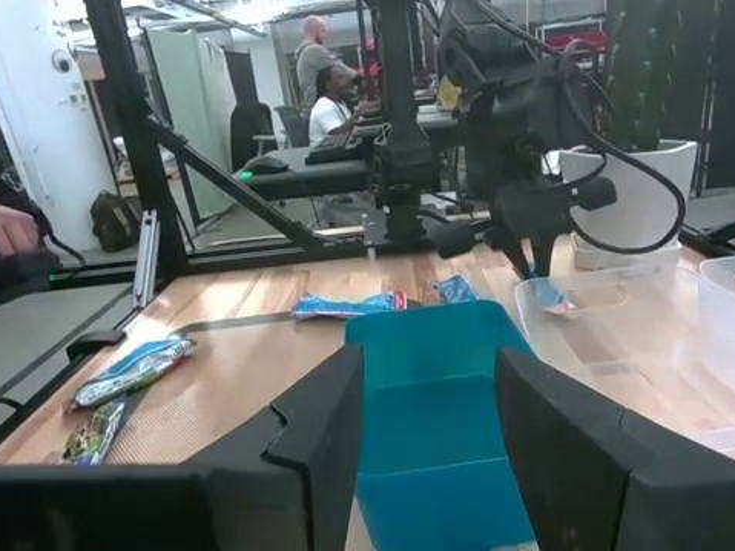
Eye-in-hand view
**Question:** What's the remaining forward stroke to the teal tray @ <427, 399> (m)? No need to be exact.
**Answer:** Approx. 0.25 m.

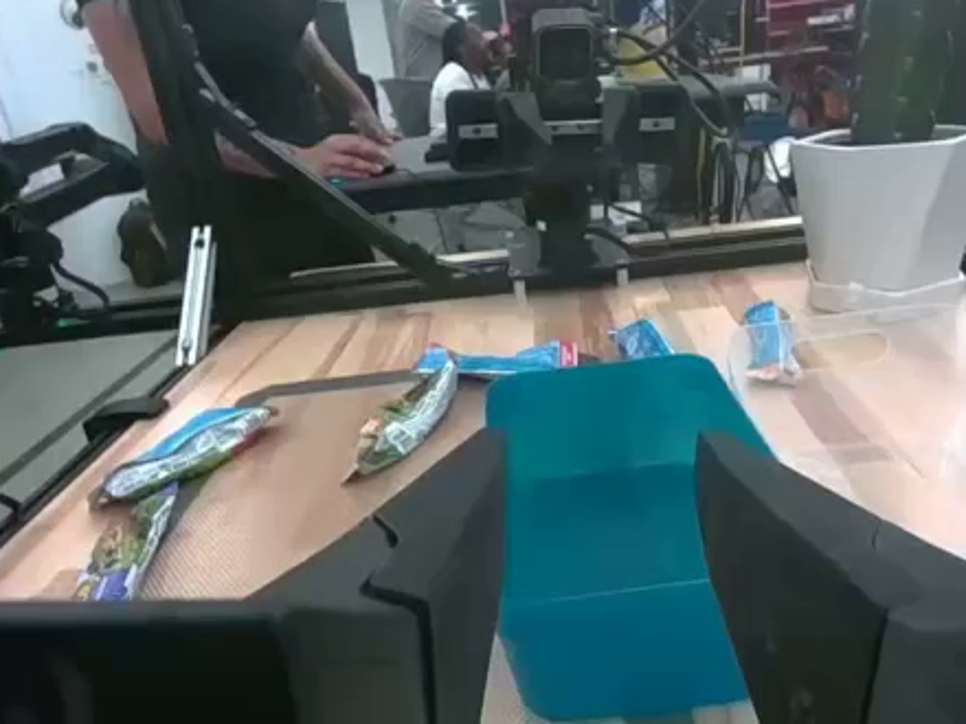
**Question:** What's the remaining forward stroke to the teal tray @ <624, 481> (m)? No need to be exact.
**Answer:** Approx. 0.26 m.

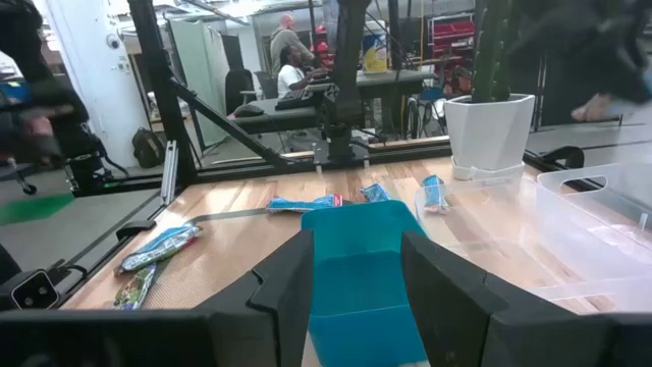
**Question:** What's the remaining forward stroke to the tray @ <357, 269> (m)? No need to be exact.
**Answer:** Approx. 0.24 m.

